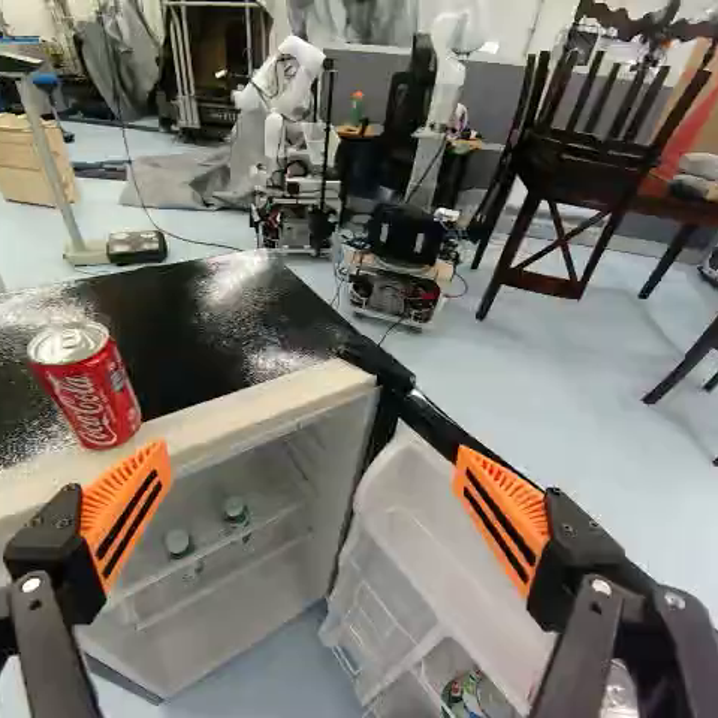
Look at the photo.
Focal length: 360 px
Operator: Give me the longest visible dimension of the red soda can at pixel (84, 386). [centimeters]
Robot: close to 11.2 centimeters
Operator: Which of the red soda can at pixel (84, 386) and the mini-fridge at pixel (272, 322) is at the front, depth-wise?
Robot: The red soda can is the nearer one.
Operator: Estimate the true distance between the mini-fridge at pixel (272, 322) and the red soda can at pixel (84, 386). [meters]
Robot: My estimate is 0.259 meters.
